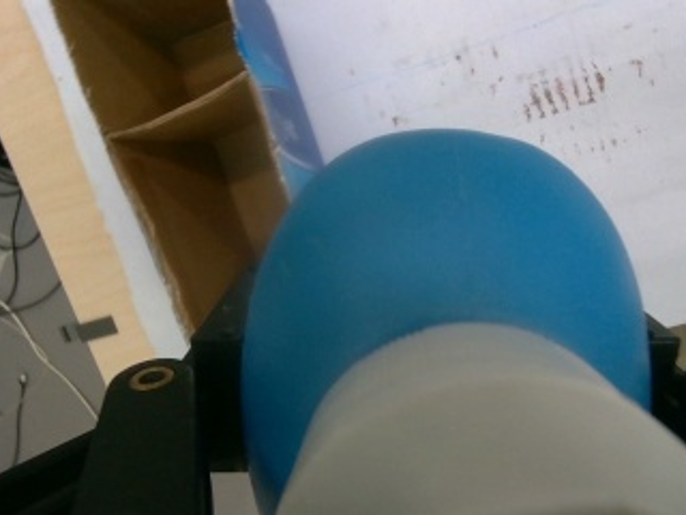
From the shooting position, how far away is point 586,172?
0.409 metres

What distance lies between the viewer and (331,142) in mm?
433

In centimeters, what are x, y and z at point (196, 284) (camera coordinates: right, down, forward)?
(-10.2, 1.9, 33.2)

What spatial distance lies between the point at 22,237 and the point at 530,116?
127.5cm

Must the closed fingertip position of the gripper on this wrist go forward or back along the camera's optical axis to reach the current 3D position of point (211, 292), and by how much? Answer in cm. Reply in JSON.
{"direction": "forward", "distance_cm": 23.5}

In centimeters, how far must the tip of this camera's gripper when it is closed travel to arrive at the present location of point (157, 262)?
23.3

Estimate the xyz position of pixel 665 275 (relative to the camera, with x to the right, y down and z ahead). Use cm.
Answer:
(30.3, 1.7, 41.8)

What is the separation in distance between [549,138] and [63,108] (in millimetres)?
469

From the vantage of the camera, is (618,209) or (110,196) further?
(110,196)

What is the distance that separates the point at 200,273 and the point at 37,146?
28.3 centimetres

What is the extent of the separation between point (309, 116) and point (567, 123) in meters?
0.232

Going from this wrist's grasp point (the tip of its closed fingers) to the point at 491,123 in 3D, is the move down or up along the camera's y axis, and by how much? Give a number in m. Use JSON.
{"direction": "up", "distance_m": 0.128}

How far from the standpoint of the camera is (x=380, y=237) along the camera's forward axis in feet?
0.268

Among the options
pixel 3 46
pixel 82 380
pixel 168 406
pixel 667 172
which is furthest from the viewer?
pixel 82 380

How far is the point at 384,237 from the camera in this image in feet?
0.267

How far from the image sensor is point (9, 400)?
4.373 ft

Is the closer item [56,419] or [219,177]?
[219,177]

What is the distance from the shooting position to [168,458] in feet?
0.214

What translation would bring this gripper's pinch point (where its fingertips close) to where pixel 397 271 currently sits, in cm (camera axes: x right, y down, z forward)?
(-0.6, -0.5, -3.4)

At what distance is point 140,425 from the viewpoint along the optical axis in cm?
7.1

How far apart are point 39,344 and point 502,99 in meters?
1.349

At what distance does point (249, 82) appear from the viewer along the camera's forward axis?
0.274m

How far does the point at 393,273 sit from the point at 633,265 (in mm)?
433

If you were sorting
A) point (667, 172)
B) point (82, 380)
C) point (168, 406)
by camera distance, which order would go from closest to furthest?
point (168, 406)
point (667, 172)
point (82, 380)

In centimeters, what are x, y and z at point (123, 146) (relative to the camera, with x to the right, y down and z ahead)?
(-13.7, -6.9, 29.7)

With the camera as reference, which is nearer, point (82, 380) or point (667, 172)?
point (667, 172)

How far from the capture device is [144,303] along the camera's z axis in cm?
49.3
